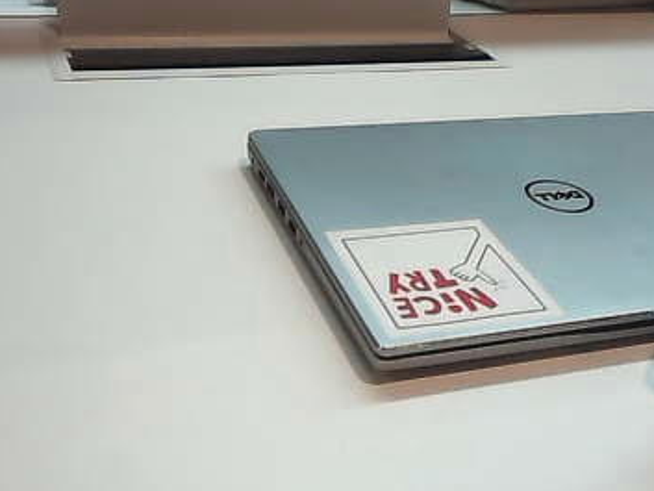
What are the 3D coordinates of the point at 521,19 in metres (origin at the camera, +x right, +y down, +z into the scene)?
(0.208, -0.241, 0.904)

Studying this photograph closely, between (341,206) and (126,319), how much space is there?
134 mm

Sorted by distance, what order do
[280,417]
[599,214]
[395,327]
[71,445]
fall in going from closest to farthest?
[71,445], [280,417], [395,327], [599,214]

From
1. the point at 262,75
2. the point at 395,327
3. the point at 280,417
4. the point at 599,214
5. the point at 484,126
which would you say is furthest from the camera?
the point at 262,75

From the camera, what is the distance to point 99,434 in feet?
1.071

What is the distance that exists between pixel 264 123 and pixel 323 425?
306mm

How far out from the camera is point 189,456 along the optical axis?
320 mm

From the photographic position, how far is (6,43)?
687 millimetres

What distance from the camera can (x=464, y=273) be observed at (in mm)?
412

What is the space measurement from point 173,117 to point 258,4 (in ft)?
0.711

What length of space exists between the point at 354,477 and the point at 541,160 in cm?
29.0

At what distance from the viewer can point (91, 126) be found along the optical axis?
0.568 meters

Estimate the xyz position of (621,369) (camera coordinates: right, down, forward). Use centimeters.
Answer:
(13.8, 5.8, 39.2)

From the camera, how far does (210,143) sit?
563mm

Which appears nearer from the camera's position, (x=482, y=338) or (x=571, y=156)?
(x=482, y=338)

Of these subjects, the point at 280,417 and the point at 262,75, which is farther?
the point at 262,75

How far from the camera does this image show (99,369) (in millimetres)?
358

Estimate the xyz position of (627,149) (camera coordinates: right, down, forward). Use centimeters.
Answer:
(20.2, -6.5, 56.7)

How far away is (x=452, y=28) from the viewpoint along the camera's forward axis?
849 mm

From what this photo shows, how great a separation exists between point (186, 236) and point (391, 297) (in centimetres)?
13.1

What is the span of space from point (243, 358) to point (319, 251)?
0.073 metres

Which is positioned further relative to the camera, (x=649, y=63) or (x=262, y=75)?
(x=649, y=63)

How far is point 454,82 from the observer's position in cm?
71.3
